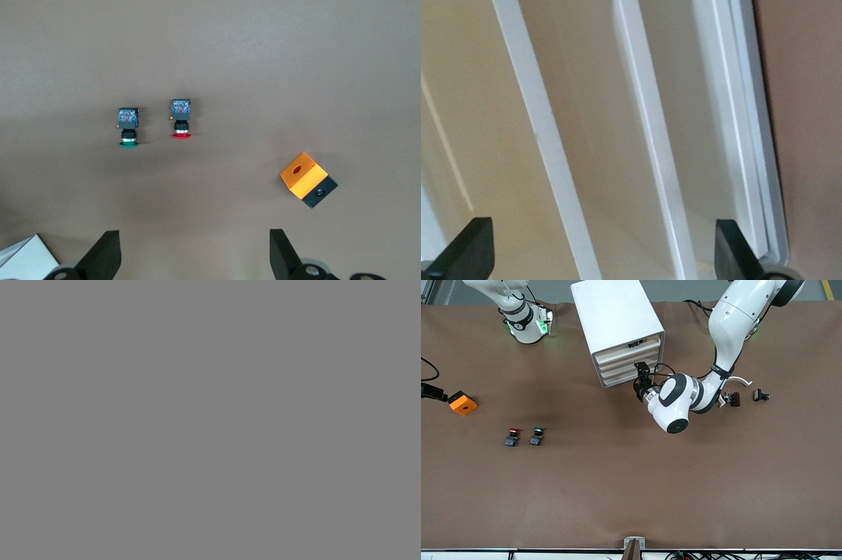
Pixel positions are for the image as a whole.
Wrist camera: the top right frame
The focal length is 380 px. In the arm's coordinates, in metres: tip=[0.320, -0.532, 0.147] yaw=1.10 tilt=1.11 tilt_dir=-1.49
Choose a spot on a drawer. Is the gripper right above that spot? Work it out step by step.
Drawer: pixel (635, 113)
Going straight down, the gripper lands at: (828, 125)
Gap right in the image ≈ -0.073 m
Gap up in the image ≈ 0.000 m
Image right, in the arm's axes = (cos(yaw), sin(yaw)) = (cos(1.10), sin(1.10)) = (0.454, 0.891)
Image up, in the arm's axes = (-sin(yaw), cos(yaw)) = (-0.891, 0.454)
Move = gap right * image right + gap up * image up = -0.073 * (0.454, 0.891) + 0.000 * (-0.891, 0.454) = (-0.033, -0.065) m
Target = tip + move = (0.320, -0.532) + (-0.033, -0.065) = (0.287, -0.597) m
Distance to move = sqrt((-0.033)^2 + (-0.065)^2) = 0.073 m
Lined up (within 0.02 m)? 0.073 >= 0.02, so no
